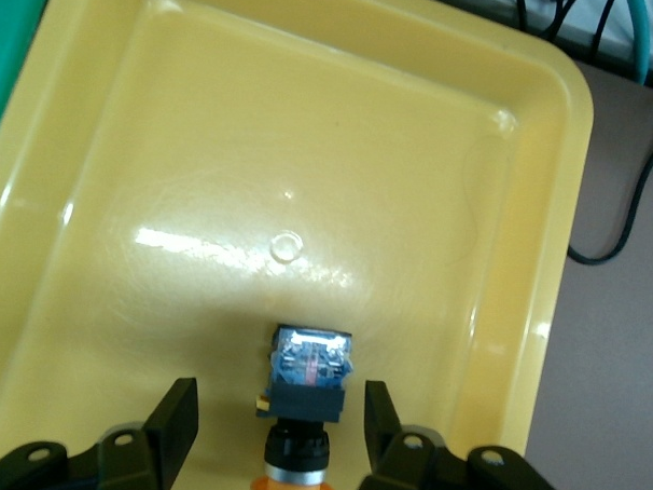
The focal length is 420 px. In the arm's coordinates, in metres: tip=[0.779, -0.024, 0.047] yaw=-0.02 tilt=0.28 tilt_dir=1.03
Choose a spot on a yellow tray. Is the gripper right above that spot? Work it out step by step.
Yellow tray: pixel (218, 165)
Going straight down, the gripper lands at: (280, 391)
Error right in the image ≈ -0.030 m
Error up in the image ≈ 0.107 m
Image right, in the arm's axes = (cos(yaw), sin(yaw)) = (cos(-0.02), sin(-0.02)) = (1.000, -0.020)
Image up, in the arm's axes = (-sin(yaw), cos(yaw)) = (0.020, 1.000)
Move = error right × image right + error up × image up = -0.030 × (1.000, -0.020) + 0.107 × (0.020, 1.000) = (-0.028, 0.108) m
Target = tip + move = (0.779, -0.024) + (-0.028, 0.108) = (0.751, 0.084) m
Distance to move = √((-0.028)² + 0.108²) = 0.112 m
Lined up (within 0.02 m)? 0.112 ≥ 0.02, so no
